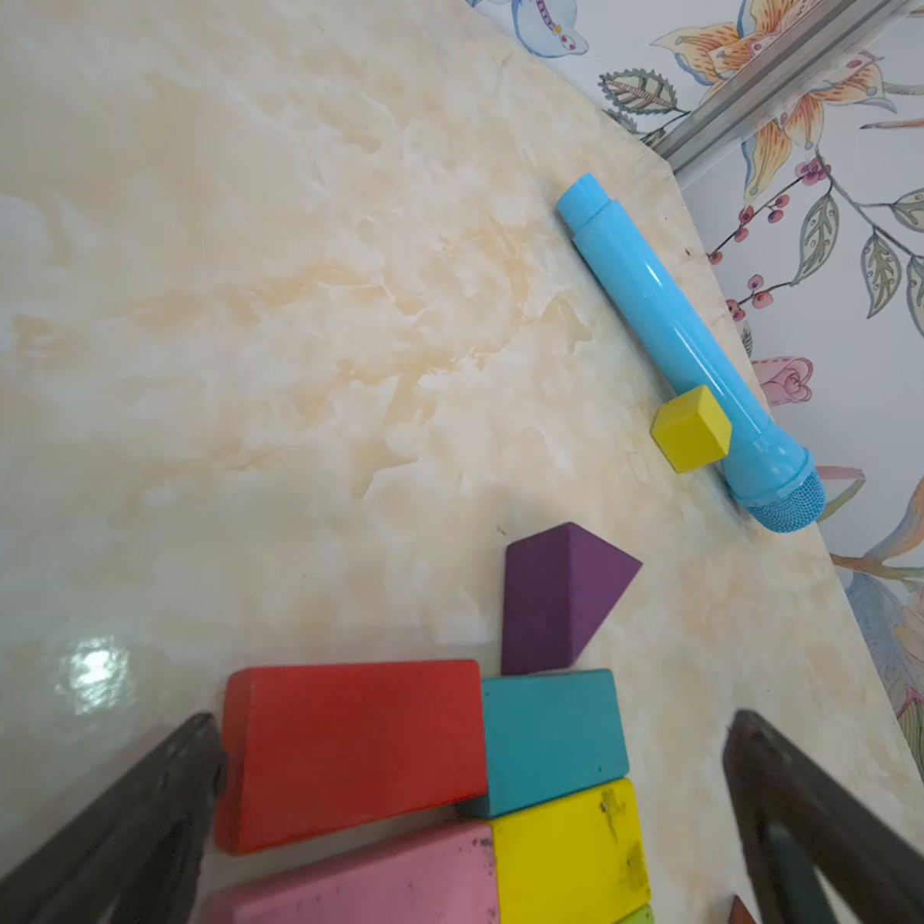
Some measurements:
For the jaws to reach the pink block at (x=425, y=877), they need to travel 1 centimetre left, 4 centimetres down and 0 centimetres back.
For the jaws to reach the stray yellow block at (x=569, y=848), they need to travel 2 centimetres right, 6 centimetres down and 2 centimetres forward.
From the hand's current position, the small yellow block at (x=692, y=428) is to the right.
